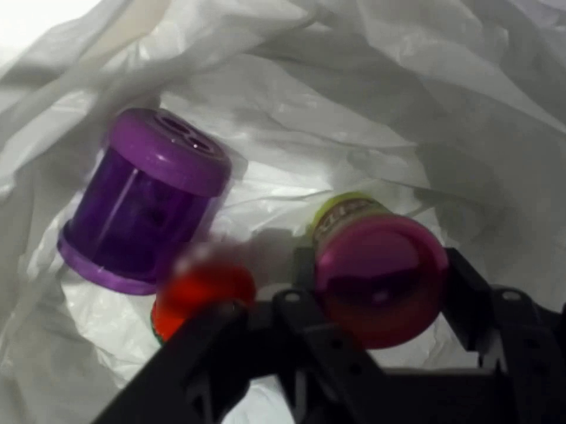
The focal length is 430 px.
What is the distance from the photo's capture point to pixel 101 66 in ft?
0.413

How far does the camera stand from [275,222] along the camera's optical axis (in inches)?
7.87

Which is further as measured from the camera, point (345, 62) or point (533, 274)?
point (533, 274)

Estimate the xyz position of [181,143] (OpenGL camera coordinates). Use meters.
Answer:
(-0.035, 0.024, -0.152)

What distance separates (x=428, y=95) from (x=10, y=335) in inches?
7.90

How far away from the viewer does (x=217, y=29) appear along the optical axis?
5.29 inches

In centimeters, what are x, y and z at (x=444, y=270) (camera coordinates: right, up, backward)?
(5.7, -2.1, -15.1)

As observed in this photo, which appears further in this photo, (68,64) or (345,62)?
(345,62)

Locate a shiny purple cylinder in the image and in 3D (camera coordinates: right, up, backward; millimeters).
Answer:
[145, 202], at (-48, 3, -154)

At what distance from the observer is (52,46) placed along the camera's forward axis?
0.115 metres

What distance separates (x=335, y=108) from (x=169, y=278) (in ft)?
0.316

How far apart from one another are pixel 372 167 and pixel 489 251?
0.260 ft

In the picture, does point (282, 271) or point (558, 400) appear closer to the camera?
point (558, 400)

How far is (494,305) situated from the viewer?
118mm

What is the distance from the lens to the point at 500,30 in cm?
12.2

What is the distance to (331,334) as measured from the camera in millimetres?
99

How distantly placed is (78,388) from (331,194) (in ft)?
0.484

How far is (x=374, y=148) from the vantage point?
18.4cm
